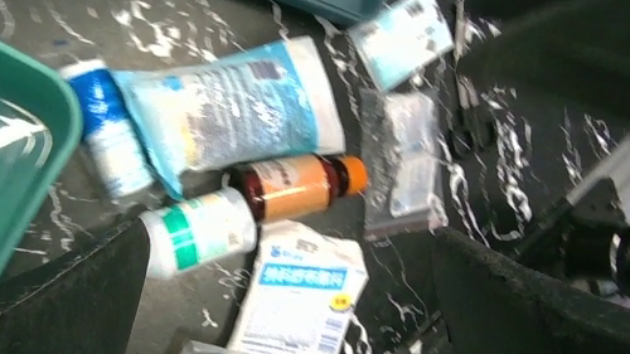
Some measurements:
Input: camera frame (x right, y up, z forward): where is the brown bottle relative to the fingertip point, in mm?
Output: (0, 9, 185)
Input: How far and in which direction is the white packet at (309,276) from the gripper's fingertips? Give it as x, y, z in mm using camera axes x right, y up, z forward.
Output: (14, -58, 221)
